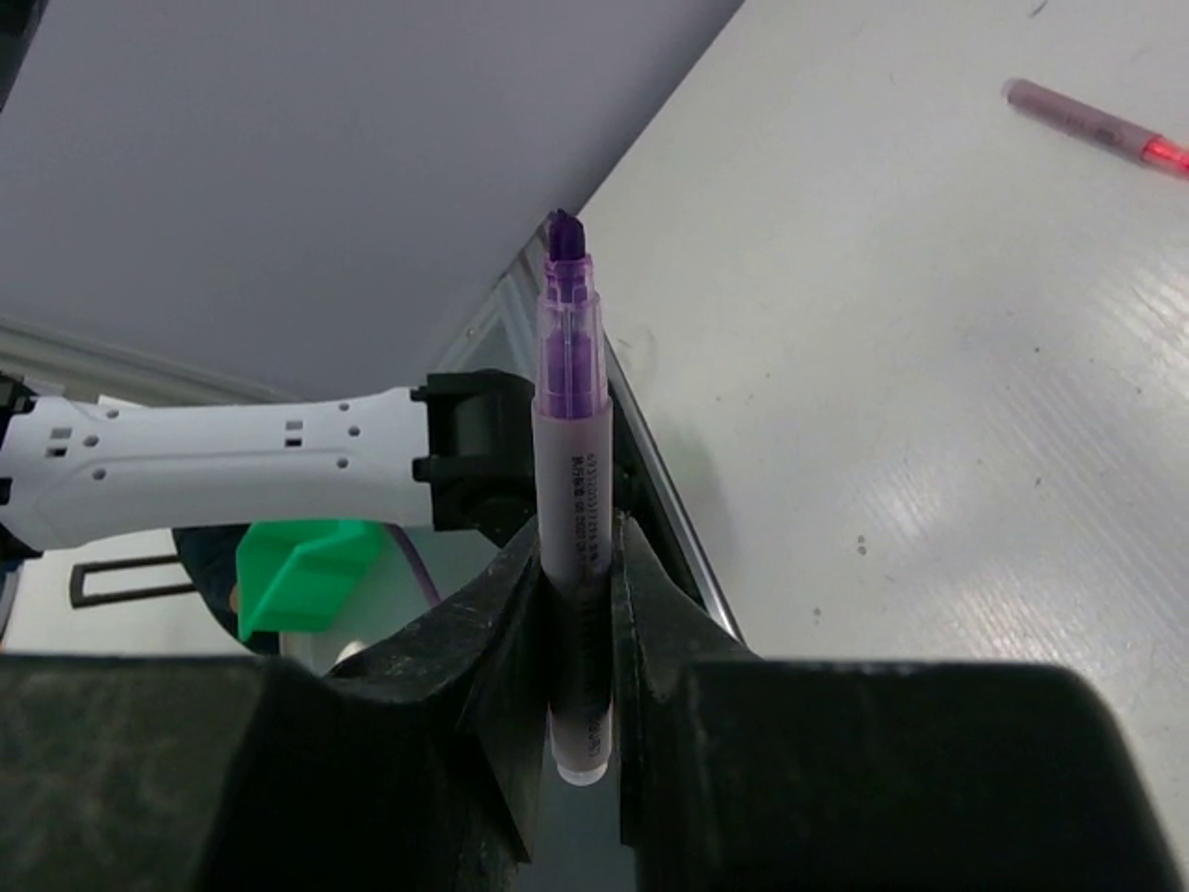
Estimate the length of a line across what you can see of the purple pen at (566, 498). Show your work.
True span ≈ 1.1 cm
Edges: (537, 498), (610, 498)
Apparent span = 610 − 537 = 73 px
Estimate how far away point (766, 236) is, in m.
0.46
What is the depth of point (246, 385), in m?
0.69
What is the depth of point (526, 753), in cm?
9.9
